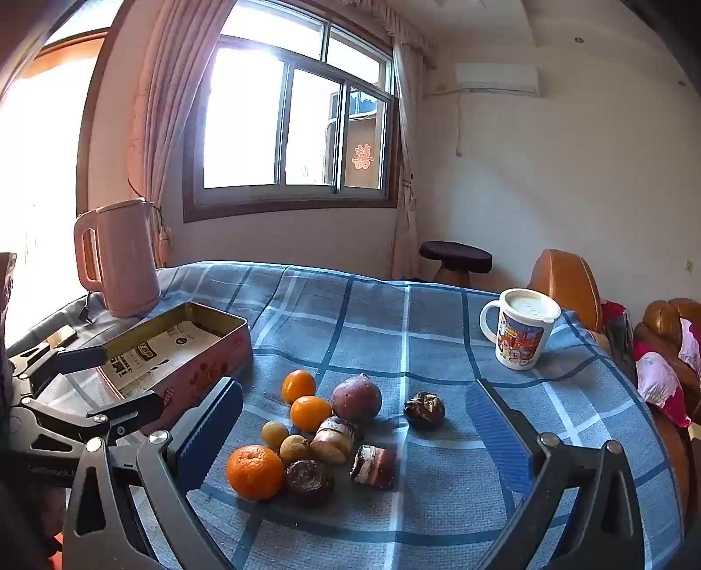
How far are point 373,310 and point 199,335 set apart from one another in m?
0.29

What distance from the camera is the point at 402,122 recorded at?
6.412 feet

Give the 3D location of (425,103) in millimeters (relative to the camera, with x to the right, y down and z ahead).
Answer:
(723, -1987, 2090)

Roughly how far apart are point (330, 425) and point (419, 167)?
8.831ft

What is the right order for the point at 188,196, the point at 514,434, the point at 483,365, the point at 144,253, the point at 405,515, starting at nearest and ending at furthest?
the point at 514,434, the point at 405,515, the point at 483,365, the point at 144,253, the point at 188,196

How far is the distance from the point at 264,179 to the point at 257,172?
0.07 m

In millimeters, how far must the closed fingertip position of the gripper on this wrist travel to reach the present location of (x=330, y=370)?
214

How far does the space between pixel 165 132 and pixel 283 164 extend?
2.597 feet

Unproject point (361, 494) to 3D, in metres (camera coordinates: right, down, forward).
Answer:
(0.006, 0.156, 0.178)

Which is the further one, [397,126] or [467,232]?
[467,232]

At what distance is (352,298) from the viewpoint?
0.46 meters

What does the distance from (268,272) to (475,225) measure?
2.25 m

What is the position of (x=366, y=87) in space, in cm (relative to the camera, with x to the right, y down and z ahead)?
(10.1, -172.0, 165.9)

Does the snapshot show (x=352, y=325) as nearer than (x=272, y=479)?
No

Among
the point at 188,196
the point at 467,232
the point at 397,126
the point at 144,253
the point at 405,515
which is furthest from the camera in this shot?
the point at 467,232

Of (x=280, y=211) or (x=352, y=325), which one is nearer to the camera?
(x=352, y=325)

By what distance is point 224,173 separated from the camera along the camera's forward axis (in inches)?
47.79

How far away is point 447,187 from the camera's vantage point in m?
2.29

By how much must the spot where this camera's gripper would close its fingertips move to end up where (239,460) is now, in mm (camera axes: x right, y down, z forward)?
(-87, 83, 35)

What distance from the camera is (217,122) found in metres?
1.05

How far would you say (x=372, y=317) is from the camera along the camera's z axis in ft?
1.45

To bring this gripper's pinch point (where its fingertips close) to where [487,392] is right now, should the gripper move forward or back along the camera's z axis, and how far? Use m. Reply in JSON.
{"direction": "back", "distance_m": 0.036}

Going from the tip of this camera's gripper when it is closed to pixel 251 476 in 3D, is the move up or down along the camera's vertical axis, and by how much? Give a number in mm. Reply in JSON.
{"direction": "down", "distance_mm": 90}

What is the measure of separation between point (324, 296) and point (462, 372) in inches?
10.21

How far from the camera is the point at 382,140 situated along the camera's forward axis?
2062 mm

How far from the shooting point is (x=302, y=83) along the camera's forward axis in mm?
1316

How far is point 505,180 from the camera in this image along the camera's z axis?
1.93 meters
